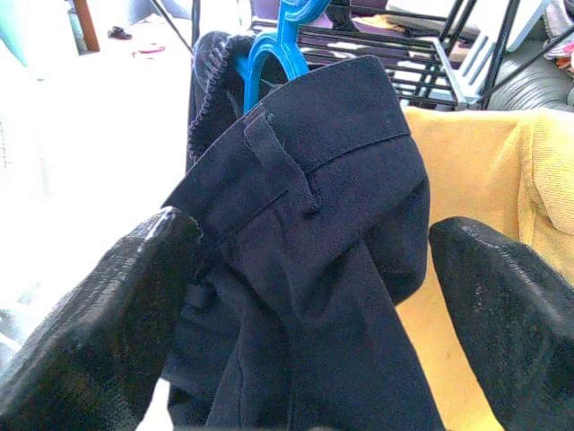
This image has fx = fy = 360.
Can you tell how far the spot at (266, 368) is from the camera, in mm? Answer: Roughly 116 mm.
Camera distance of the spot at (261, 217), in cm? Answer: Roughly 11.9 cm.
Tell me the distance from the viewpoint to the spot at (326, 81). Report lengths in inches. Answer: Roughly 4.5 in.
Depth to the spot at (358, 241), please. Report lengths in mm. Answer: Roughly 104 mm.
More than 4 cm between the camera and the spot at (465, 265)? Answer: Yep.
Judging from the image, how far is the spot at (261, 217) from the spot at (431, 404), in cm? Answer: Roughly 7.1 cm.
